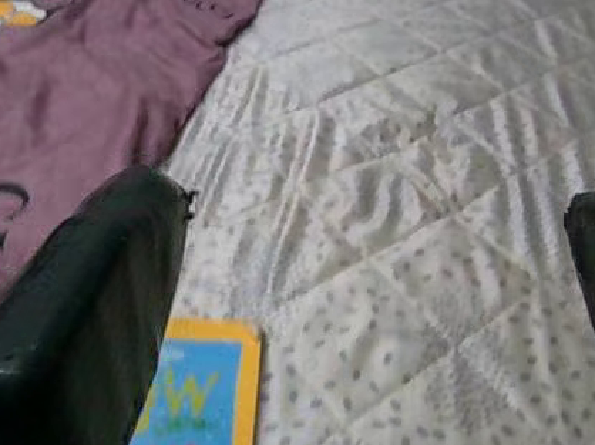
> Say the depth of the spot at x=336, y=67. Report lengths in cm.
64.9 cm.
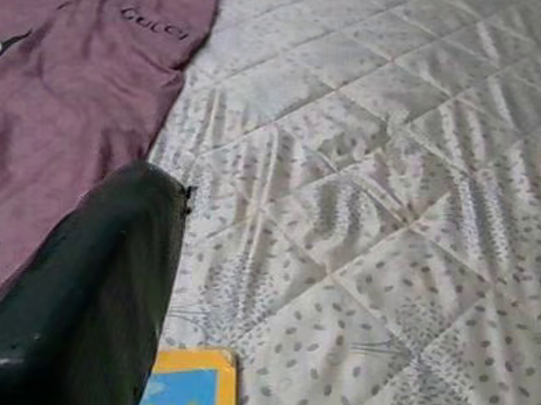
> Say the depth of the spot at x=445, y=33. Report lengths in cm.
73.7 cm.
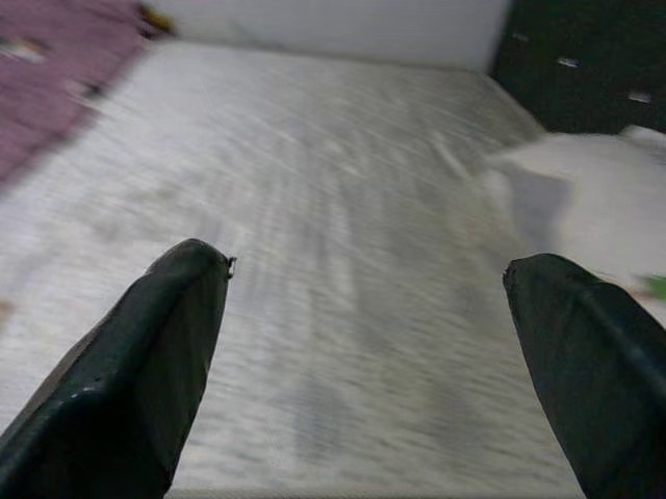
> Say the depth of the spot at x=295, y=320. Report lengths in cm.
52.7 cm.
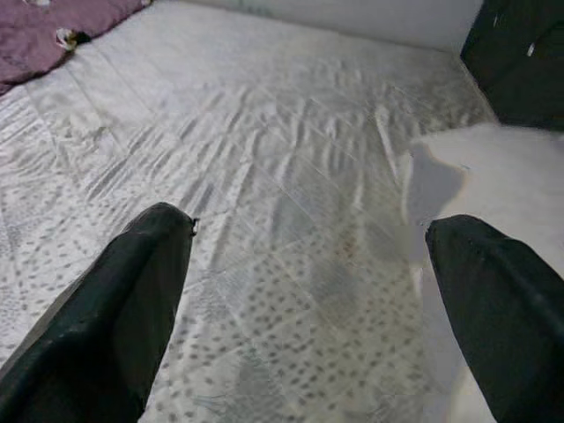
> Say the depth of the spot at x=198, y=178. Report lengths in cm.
62.6 cm.
